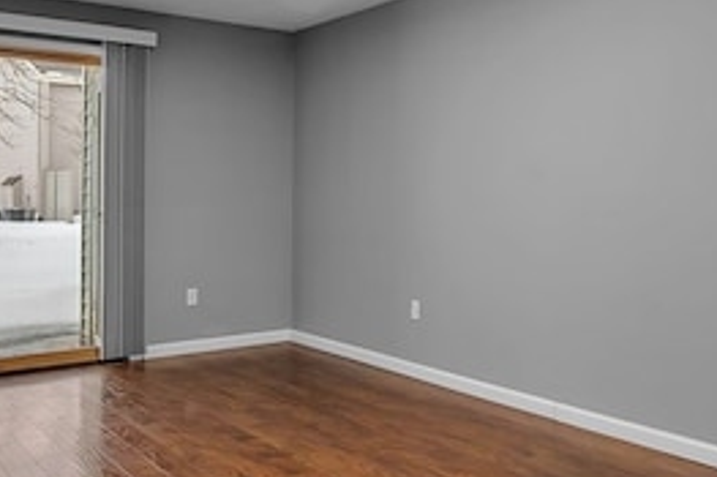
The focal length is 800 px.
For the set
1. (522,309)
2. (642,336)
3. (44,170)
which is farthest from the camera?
(44,170)

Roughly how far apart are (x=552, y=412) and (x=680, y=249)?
120 cm

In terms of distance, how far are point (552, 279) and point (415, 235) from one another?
1.23 meters

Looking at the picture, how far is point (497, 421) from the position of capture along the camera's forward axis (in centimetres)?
425

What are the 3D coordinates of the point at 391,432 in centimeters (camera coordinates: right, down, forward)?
(18, 97, 408)

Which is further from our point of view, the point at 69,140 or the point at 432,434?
the point at 69,140

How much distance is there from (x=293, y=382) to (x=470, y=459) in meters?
1.77

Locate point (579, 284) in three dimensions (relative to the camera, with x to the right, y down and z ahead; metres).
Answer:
(1.16, 0.24, 4.07)

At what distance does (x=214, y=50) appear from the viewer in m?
6.15

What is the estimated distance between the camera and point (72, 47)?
5592 millimetres

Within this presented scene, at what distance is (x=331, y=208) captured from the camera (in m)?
6.10

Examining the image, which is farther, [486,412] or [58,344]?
[58,344]

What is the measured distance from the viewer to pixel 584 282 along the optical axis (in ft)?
13.3

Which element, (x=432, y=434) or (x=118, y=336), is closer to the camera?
(x=432, y=434)

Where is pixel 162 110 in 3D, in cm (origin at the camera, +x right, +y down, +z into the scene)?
(-142, -95, 596)

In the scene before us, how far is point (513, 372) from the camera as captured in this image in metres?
4.50

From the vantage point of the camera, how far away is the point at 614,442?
3830mm

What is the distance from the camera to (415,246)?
17.2 feet

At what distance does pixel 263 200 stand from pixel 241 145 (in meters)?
0.47

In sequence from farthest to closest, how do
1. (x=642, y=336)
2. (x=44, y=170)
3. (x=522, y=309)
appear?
1. (x=44, y=170)
2. (x=522, y=309)
3. (x=642, y=336)

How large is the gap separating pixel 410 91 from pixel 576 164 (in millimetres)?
1551

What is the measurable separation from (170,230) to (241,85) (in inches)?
49.3

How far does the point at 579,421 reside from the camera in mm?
4086
